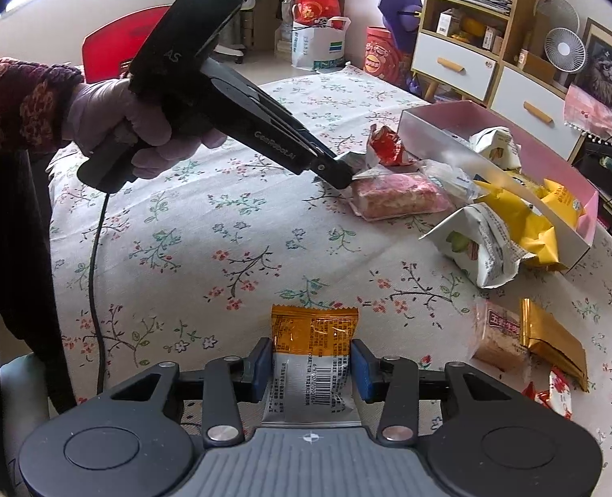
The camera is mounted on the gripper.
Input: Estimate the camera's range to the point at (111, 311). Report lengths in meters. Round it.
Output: 0.18
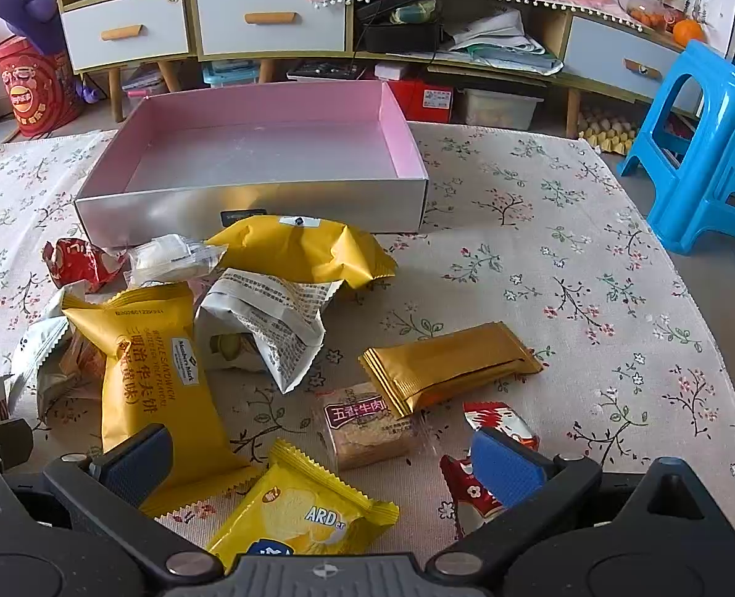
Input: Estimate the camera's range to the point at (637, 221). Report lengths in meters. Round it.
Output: 0.38
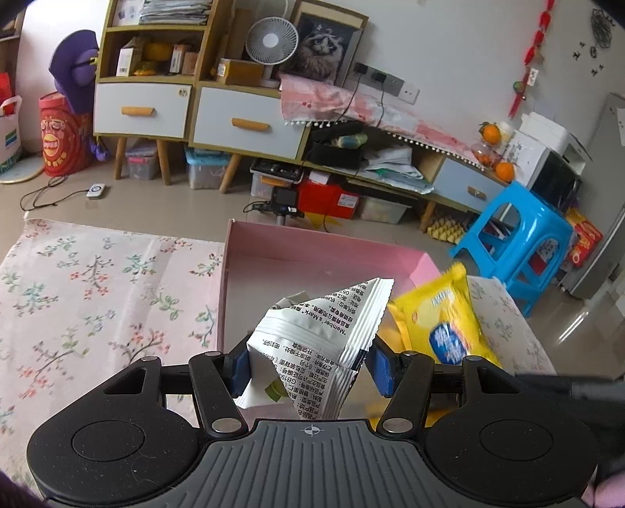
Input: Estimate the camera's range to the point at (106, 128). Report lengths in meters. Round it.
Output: 0.73
